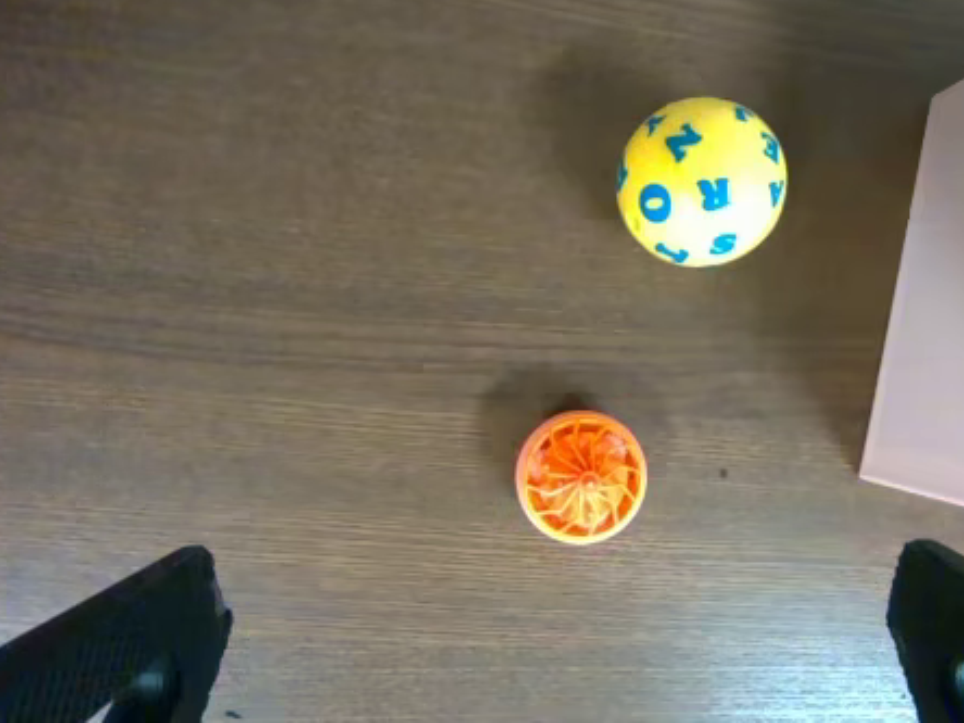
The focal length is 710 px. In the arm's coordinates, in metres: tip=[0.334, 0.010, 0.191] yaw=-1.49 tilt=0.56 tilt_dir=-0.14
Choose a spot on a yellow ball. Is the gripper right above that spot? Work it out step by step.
Yellow ball: pixel (700, 189)
Spot straight below the gripper: (495, 453)
Error right in the picture ≈ 0.069 m
Error up in the picture ≈ 0.098 m
Picture right, in the arm's axes = (cos(yaw), sin(yaw)) = (cos(-1.49), sin(-1.49)) = (0.081, -0.997)
Picture up, in the arm's axes = (-sin(yaw), cos(yaw)) = (0.997, 0.081)
Move = error right * picture right + error up * picture up = 0.069 * (0.081, -0.997) + 0.098 * (0.997, 0.081) = (0.103, -0.061) m
Goal = tip + move = (0.334, 0.010) + (0.103, -0.061) = (0.437, -0.051) m
Distance to move = sqrt(0.103^2 + (-0.061)^2) = 0.120 m
Lined up (within 0.02 m)? 0.120 >= 0.02, so no
